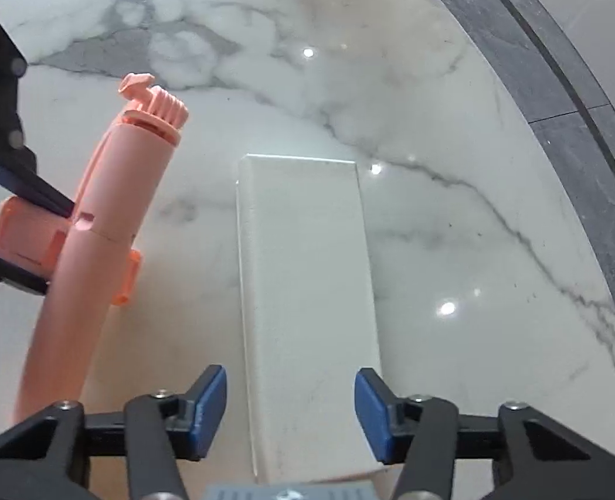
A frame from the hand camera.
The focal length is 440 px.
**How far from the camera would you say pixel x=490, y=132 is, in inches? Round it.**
12

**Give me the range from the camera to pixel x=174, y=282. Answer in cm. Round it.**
20

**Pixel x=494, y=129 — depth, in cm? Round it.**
30

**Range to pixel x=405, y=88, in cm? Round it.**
29

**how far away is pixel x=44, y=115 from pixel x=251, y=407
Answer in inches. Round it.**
8

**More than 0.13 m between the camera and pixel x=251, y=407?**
Yes.

